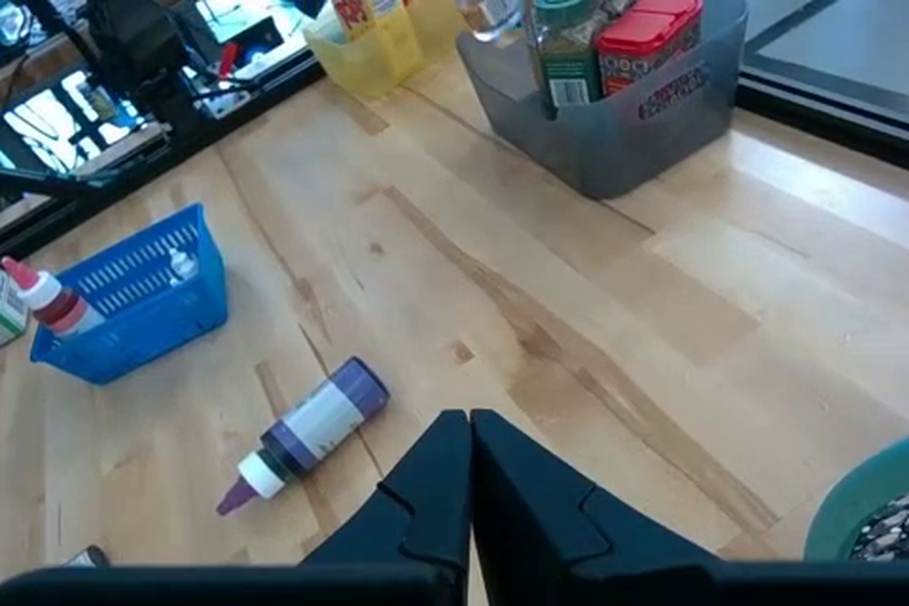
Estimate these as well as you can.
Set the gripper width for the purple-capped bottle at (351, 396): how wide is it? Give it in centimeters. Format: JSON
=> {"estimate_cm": 3.4}
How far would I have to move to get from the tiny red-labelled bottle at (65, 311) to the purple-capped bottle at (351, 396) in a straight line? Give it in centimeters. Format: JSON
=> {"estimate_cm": 25.1}
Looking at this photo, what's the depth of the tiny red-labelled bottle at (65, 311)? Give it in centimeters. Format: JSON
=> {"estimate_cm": 45.5}
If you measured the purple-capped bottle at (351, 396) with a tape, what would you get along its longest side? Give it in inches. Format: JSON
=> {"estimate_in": 4.7}
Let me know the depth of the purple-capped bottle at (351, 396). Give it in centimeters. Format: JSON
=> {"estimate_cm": 36.1}
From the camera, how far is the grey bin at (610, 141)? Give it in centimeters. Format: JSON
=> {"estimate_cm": 39.5}
